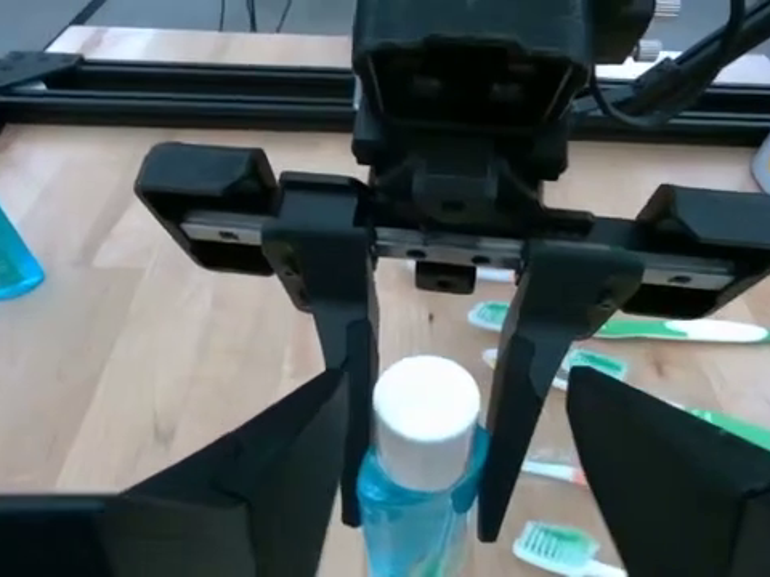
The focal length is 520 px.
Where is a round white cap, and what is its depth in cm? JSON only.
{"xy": [425, 390], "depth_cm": 10.7}
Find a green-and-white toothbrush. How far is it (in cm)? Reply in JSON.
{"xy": [757, 334], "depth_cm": 29.9}
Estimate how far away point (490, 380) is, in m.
0.28
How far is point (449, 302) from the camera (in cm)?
31.2
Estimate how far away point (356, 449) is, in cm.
13.0
